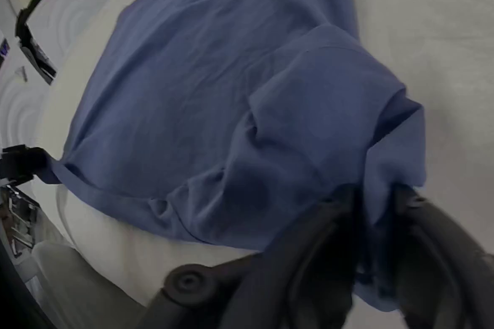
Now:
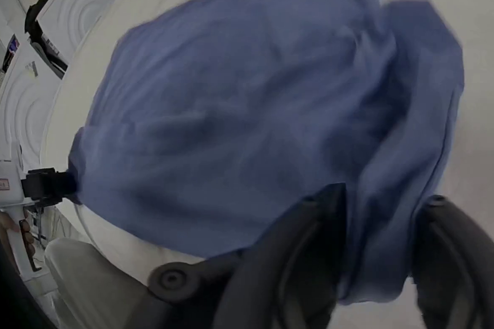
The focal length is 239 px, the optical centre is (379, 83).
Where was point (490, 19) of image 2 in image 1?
[473, 14]
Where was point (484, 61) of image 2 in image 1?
[467, 55]
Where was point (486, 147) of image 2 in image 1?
[473, 145]
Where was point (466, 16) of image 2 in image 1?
[447, 11]
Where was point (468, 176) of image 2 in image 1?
[454, 178]
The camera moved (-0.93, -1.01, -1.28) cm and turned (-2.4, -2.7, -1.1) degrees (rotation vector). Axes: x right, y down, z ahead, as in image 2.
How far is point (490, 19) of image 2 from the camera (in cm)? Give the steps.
Match in image 1: (473, 14)
Lens distortion: too large to triangulate
Depth ≈ 21.6 cm
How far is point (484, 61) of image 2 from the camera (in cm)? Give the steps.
Match in image 1: (467, 55)
Lens distortion: too large to triangulate
Depth ≈ 19.4 cm
